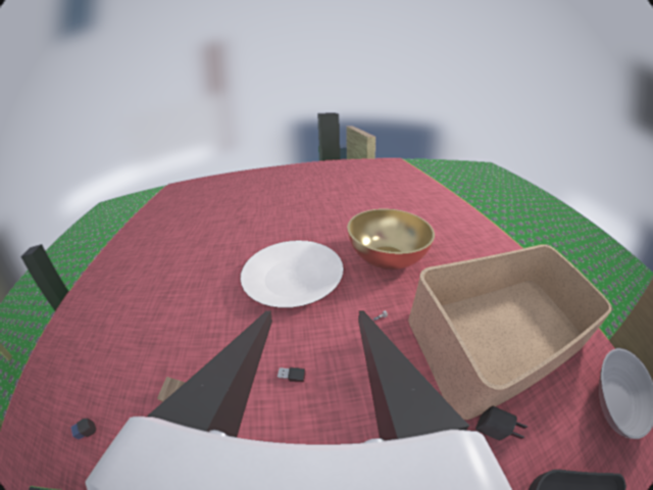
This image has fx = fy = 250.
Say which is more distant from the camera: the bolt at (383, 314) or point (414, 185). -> Point (414, 185) is more distant.
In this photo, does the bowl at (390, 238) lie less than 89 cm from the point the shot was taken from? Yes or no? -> Yes
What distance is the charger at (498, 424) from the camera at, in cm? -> It's about 15 cm away.
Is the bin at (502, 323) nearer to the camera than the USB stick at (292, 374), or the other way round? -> The closer one is the USB stick.
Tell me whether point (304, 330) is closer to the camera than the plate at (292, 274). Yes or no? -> Yes
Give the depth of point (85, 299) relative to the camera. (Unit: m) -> Its depth is about 0.34 m.
